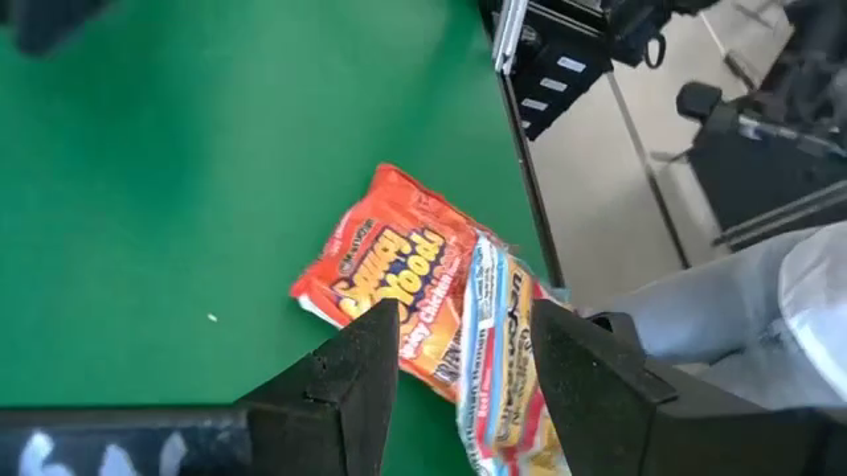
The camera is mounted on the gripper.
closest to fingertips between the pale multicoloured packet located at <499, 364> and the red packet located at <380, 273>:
The pale multicoloured packet
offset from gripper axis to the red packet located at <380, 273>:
3.9 cm to the left, 5.1 cm down
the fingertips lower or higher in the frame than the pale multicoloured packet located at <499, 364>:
Higher
